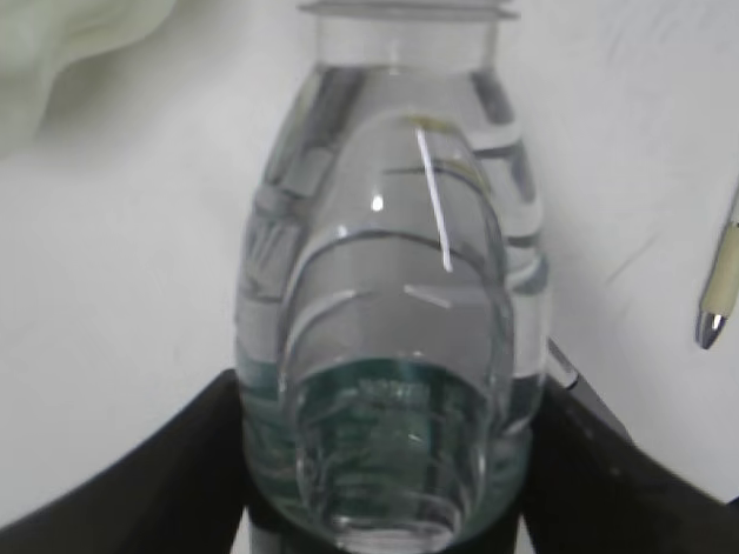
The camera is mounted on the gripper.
Point [234, 473] to point [700, 501], how far in cm? Reply in plain English. Answer: Point [700, 501] lies at a distance from point [234, 473] of about 7.4cm.
What's the range from the camera to point [417, 107] in cm? Reply in plain English. Answer: The z-distance from the camera to point [417, 107] is 22.2cm.
Point [234, 473] vs point [705, 125]: is the first one farther from the camera? Answer yes or no. Answer: No
Would you say point [40, 282] or point [700, 501] is farther from the camera? Reply in plain English. Answer: Of the pair point [40, 282] and point [700, 501], the one farther out is point [40, 282].
